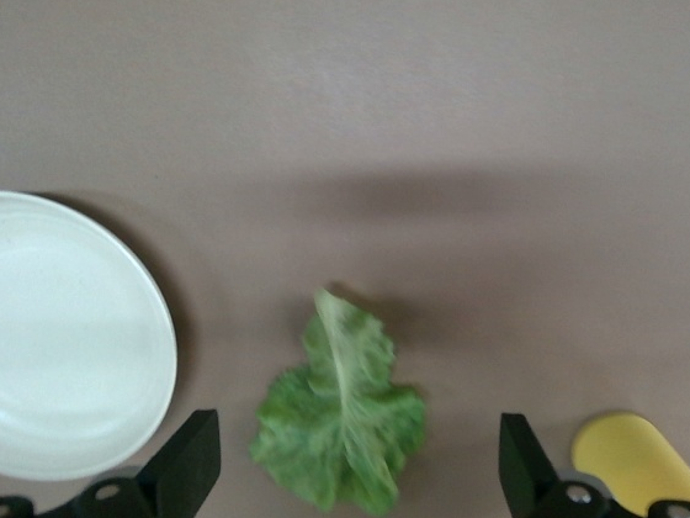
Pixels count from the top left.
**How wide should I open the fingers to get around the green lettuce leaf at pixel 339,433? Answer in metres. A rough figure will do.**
About 0.11m

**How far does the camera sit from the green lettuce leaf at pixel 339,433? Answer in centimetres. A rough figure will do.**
About 33cm

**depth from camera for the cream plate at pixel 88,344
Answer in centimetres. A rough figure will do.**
About 33cm

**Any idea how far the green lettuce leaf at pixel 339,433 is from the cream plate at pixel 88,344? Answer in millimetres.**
About 184mm

